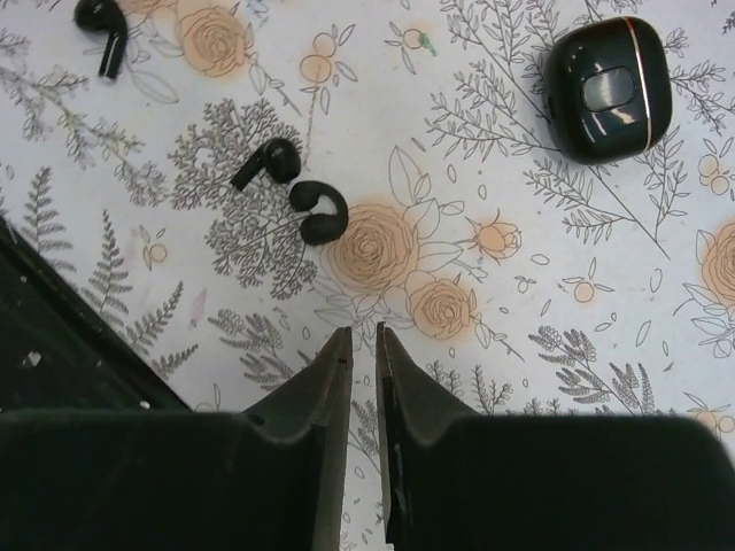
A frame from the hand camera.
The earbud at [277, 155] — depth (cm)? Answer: The depth is 17.8 cm.
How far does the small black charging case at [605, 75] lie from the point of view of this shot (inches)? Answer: 6.6 in or so.
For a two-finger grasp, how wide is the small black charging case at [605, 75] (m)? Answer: I'd say 0.044 m.
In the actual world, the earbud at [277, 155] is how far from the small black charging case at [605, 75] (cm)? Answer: approx 12.9 cm
